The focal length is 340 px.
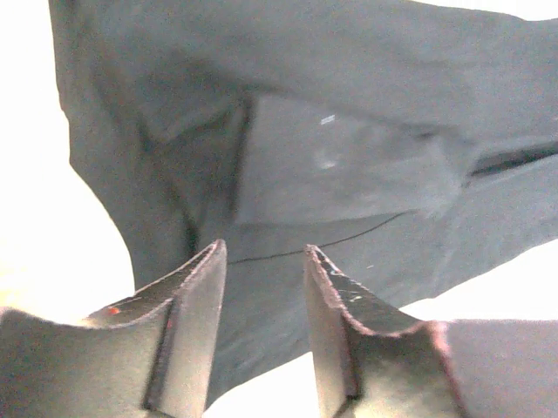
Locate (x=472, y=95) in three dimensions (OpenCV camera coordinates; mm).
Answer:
(173, -103, 300)

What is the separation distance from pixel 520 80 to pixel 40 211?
408 mm

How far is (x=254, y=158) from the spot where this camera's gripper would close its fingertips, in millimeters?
93

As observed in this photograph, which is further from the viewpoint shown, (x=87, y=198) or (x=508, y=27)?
(x=508, y=27)

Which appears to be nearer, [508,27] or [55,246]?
[55,246]

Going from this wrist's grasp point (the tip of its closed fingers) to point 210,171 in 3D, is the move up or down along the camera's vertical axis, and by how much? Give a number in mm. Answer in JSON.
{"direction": "up", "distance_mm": 43}

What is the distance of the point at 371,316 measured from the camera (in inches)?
2.90

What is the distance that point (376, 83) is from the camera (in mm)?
252

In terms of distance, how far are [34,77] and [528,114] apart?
16.43 inches

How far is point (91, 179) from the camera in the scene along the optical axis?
0.611 ft

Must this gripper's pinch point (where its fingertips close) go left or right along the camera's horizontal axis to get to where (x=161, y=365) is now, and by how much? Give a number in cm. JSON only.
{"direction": "left", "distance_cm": 1.8}

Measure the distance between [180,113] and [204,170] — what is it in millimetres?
36

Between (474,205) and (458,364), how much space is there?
0.367 metres

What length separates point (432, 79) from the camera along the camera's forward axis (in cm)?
27.4

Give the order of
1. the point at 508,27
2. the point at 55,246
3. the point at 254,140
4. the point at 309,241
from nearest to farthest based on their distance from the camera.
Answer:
the point at 55,246
the point at 254,140
the point at 309,241
the point at 508,27

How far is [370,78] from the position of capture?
0.816ft

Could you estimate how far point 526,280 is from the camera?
1.445ft

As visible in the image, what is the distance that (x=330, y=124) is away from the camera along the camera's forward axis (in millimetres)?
244

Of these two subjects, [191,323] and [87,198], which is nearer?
[191,323]

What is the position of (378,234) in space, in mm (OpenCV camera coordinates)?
(88, 20, 297)

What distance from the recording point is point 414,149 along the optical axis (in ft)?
0.946

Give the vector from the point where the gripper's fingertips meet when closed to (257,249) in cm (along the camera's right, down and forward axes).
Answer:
(-0.8, 1.0, 9.6)

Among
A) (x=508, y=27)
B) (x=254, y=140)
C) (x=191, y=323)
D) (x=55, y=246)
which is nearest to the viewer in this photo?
(x=191, y=323)

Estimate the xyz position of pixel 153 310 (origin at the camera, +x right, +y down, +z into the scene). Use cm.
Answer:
(-2.8, 2.2, 7.6)

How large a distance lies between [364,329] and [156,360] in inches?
1.60

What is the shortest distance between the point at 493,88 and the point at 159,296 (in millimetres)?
347

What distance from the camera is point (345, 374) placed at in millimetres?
58
